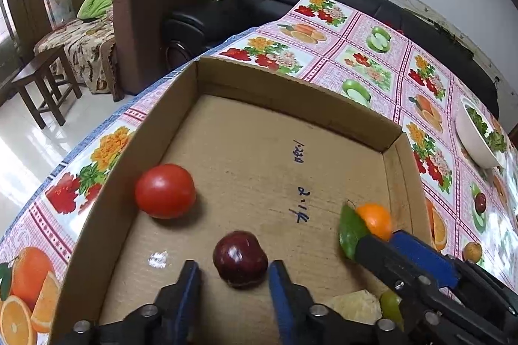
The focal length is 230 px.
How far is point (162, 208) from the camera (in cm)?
12.3
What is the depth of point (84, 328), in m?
0.06
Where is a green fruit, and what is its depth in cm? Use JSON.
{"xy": [390, 302], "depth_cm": 11.9}
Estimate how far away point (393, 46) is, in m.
0.29
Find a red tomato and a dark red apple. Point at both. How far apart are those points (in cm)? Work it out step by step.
Red tomato: pixel (165, 191), depth ≈ 12.0 cm
Dark red apple: pixel (240, 259), depth ≈ 11.2 cm
Difference in the image plane ≈ 5.3 cm
Depth difference = 12.0 - 11.2 = 0.8 cm
Distance = sqrt(difference in the image plane^2 + depth difference^2) = sqrt(5.3^2 + 0.8^2) = 5.4 cm
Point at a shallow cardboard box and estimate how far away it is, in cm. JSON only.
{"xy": [294, 109], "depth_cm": 19.1}
